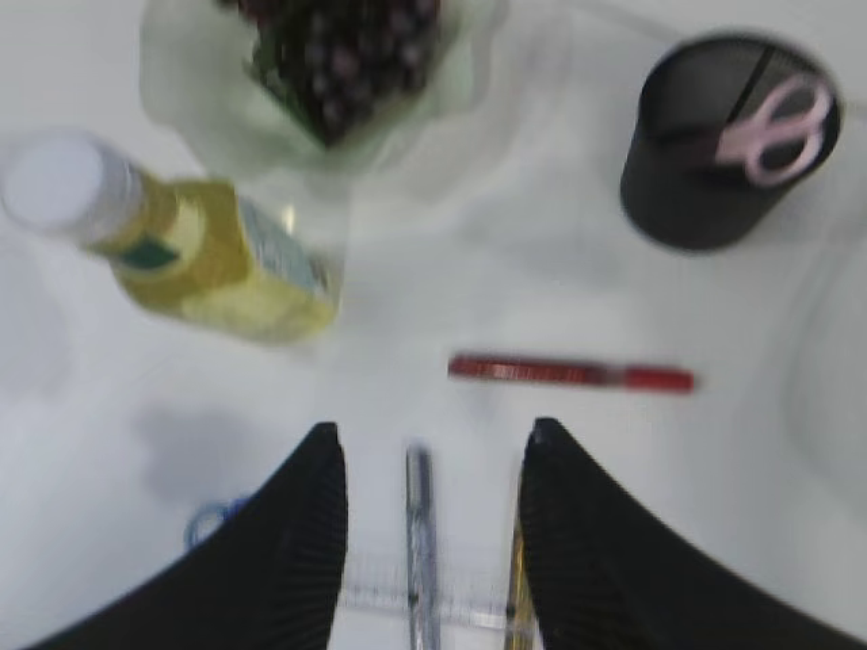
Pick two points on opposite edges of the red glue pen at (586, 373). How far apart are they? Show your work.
Real span: about 13.4 cm
Edges: (448, 364), (698, 382)
Span in the image = sqrt((698 - 448)^2 + (382 - 364)^2) = 251 px
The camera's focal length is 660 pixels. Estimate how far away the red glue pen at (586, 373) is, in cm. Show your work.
Depth = focal length * real span / span in the image = 660 * 13.4 / 251 = 35.2 cm
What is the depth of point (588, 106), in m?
0.412
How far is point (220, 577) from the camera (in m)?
0.072
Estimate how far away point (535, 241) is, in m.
0.396
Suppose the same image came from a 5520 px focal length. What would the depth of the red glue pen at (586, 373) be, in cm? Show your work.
Depth = focal length * real span / span in the image = 5520 * 13.4 / 251 = 294.7 cm
